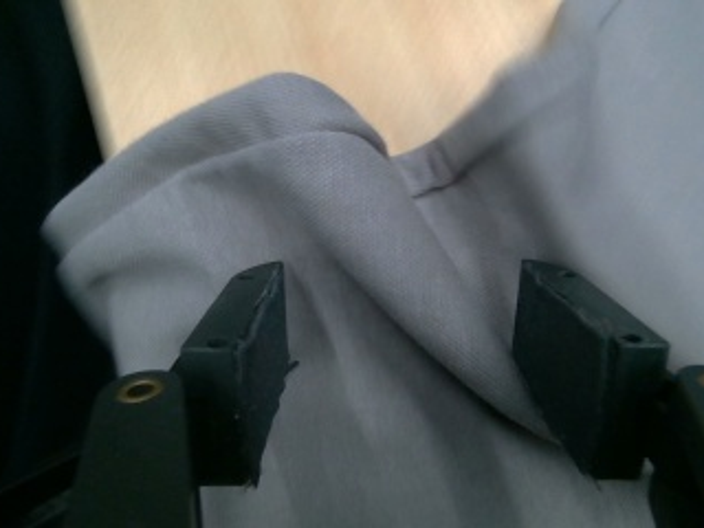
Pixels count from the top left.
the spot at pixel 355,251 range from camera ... 99 millimetres
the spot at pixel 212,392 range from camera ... 68 millimetres
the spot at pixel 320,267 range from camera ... 108 millimetres
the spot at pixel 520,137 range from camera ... 115 millimetres
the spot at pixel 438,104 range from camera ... 137 millimetres
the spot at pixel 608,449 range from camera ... 69 millimetres
